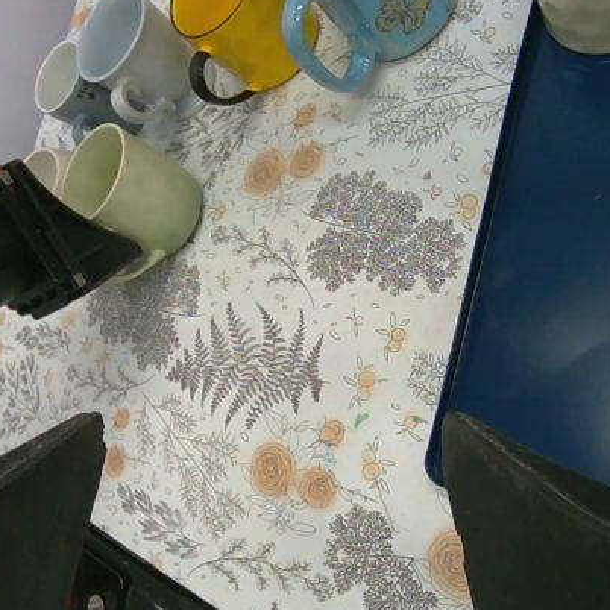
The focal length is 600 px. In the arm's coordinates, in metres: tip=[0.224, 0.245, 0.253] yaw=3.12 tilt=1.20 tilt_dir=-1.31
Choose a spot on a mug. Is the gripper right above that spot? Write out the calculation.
Mug: pixel (389, 20)
Spot straight below the gripper: (526, 467)
Error right in the image ≈ -0.045 m
Error up in the image ≈ 0.284 m
Image right, in the arm's axes = (cos(yaw), sin(yaw)) = (cos(3.12), sin(3.12)) = (-1.000, 0.022)
Image up, in the arm's axes = (-sin(yaw), cos(yaw)) = (-0.022, -1.000)
Move = error right × image right + error up × image up = -0.045 × (-1.000, 0.022) + 0.284 × (-0.022, -1.000) = (0.039, -0.285) m
Target = tip + move = (0.224, 0.245) + (0.039, -0.285) = (0.263, -0.040) m
Length of the move = √(0.039² + (-0.285)²) = 0.288 m
Lined up (within 0.02 m)? 0.288 ≥ 0.02, so no
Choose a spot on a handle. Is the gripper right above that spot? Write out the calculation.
Handle: pixel (196, 69)
Spot straight below the gripper: (526, 467)
Error right in the image ≈ -0.184 m
Error up in the image ≈ 0.292 m
Image right, in the arm's axes = (cos(yaw), sin(yaw)) = (cos(3.12), sin(3.12)) = (-1.000, 0.022)
Image up, in the arm's axes = (-sin(yaw), cos(yaw)) = (-0.022, -1.000)
Move = error right × image right + error up × image up = -0.184 × (-1.000, 0.022) + 0.292 × (-0.022, -1.000) = (0.178, -0.296) m
Target = tip + move = (0.224, 0.245) + (0.178, -0.296) = (0.402, -0.051) m
Length of the move = √(0.178² + (-0.296)²) = 0.345 m
Lined up (within 0.02 m)? 0.345 ≥ 0.02, so no
